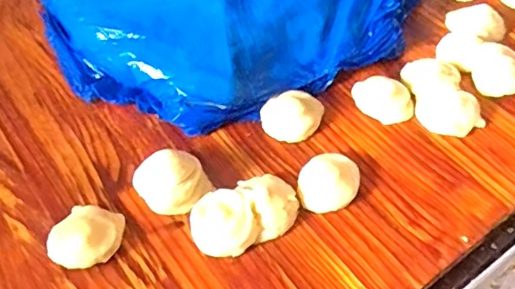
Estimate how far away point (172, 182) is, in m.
0.665
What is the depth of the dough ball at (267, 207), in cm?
67.7
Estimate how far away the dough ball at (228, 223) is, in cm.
66.2
